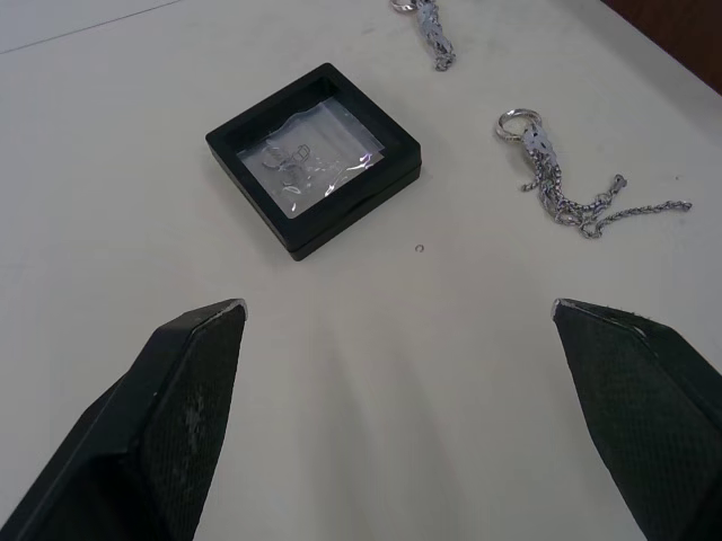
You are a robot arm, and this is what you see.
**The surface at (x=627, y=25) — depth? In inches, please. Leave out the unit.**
8.8

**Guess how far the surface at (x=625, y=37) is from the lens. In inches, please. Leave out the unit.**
8.6

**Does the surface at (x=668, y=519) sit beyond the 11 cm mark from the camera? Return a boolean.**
False

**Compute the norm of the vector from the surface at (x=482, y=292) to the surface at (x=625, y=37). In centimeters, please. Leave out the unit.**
15.7

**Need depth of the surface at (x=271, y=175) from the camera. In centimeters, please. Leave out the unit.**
20.4

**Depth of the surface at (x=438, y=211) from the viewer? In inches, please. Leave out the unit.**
7.6

